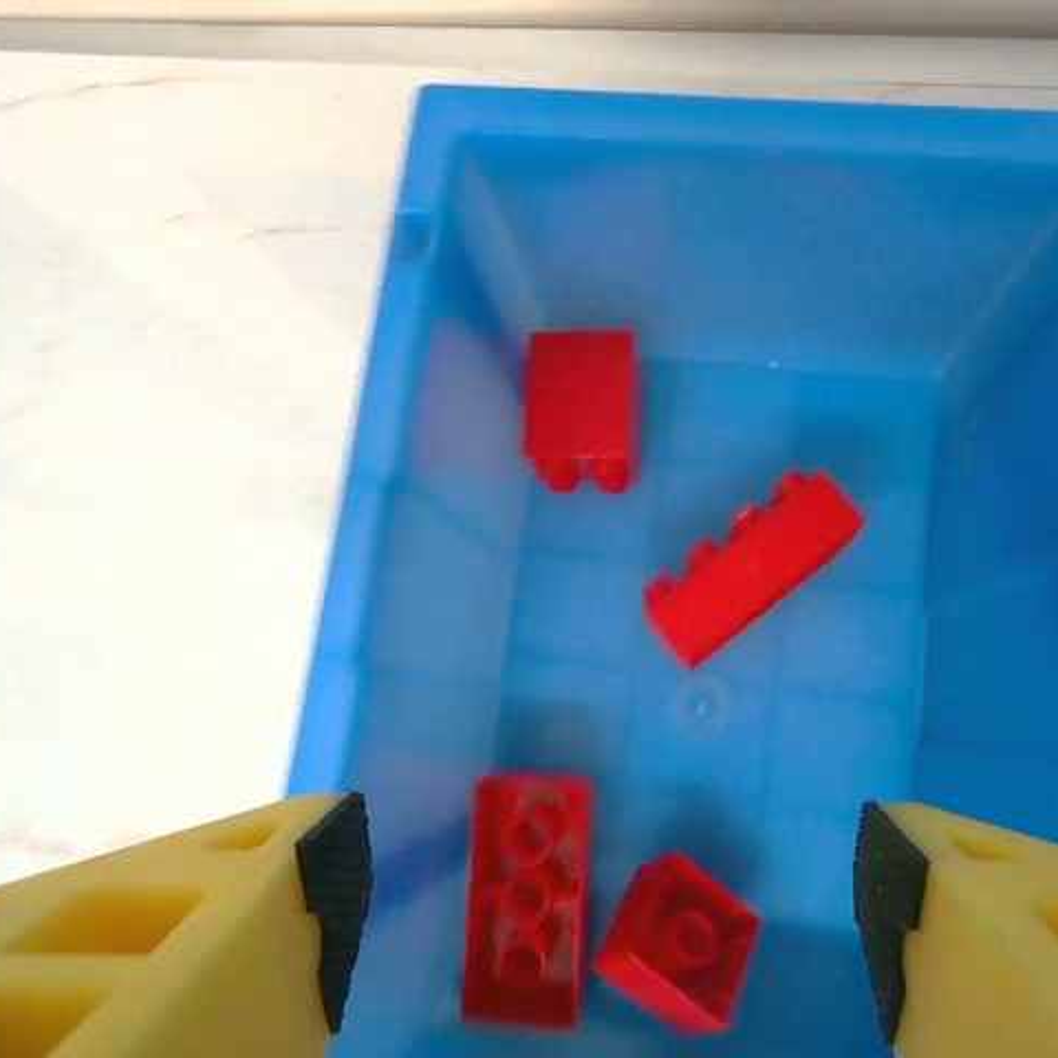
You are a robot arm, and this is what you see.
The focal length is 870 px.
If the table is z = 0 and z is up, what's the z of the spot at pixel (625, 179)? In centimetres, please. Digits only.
10.3
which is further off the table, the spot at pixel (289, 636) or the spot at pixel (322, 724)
spot at pixel (322, 724)
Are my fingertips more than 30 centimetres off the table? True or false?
False.
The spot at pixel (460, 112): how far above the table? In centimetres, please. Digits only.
11.4
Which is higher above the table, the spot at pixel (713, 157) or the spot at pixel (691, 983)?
spot at pixel (713, 157)
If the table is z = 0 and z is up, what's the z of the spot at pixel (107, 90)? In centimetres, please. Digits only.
0.0
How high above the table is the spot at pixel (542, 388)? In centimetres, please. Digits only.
3.6
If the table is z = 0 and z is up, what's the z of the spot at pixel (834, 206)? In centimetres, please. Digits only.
9.9
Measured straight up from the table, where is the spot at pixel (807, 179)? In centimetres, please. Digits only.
10.7
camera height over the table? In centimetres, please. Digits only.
27.1
